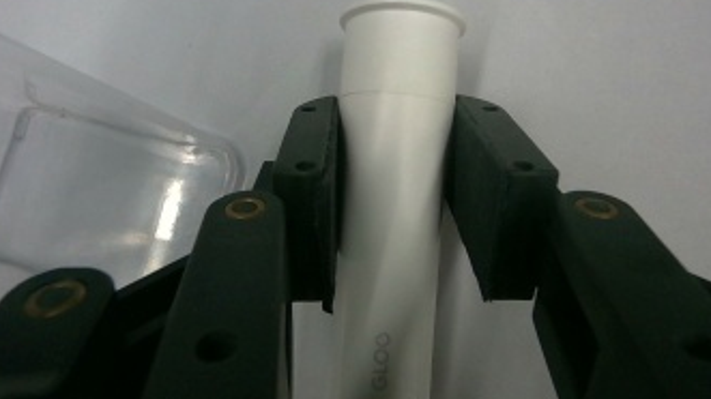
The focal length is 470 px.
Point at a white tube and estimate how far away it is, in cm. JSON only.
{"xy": [402, 31], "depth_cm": 8.5}
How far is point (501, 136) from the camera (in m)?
0.080
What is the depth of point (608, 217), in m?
0.069
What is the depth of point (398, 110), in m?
0.084
